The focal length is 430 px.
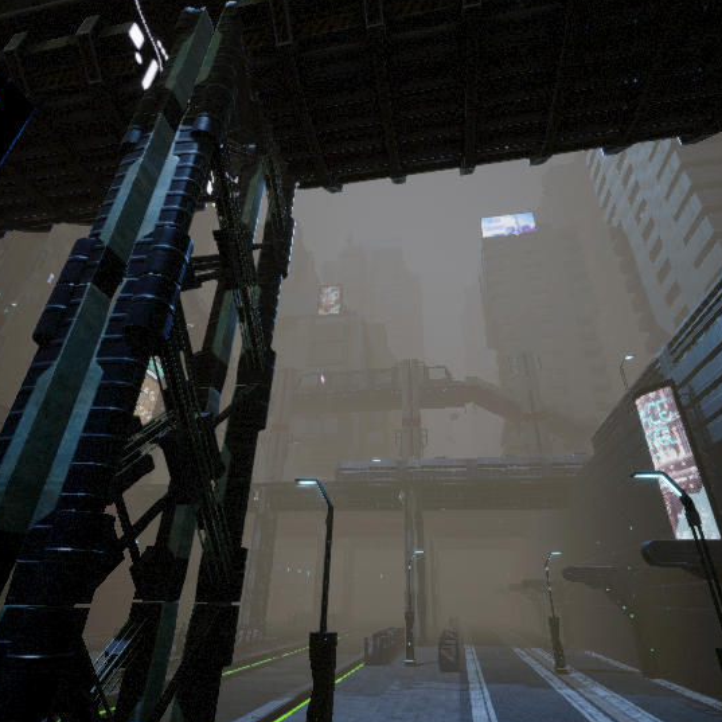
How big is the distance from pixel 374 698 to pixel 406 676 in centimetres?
520

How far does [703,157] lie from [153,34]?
167ft

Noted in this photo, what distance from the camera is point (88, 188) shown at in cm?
864

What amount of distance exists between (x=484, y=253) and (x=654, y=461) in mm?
65021

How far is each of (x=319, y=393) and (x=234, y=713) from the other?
4121 centimetres

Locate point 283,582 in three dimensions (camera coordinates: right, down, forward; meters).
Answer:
(-13.54, 38.68, 74.48)

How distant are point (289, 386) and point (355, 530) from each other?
67.3ft

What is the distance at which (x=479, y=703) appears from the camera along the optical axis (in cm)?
1463

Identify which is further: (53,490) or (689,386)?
(689,386)

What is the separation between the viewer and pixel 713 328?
14.9 metres

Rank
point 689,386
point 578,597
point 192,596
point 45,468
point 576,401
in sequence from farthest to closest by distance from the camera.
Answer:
point 576,401 > point 192,596 > point 578,597 > point 689,386 > point 45,468

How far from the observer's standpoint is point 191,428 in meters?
4.94

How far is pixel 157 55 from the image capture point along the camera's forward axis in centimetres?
750

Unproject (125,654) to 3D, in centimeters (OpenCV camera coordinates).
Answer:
(-273, 341, 499)

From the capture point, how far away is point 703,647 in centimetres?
1691

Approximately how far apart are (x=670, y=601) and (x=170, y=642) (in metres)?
22.5

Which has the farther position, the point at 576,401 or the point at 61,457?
the point at 576,401

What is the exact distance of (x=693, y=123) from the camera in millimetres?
7139

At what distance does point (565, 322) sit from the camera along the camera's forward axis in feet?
228

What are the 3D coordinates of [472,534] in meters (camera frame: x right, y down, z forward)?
(13.82, 21.50, 52.56)

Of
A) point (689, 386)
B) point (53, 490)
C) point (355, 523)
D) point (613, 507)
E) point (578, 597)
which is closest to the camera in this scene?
point (53, 490)

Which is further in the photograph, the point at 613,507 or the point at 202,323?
the point at 202,323

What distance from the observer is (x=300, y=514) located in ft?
173
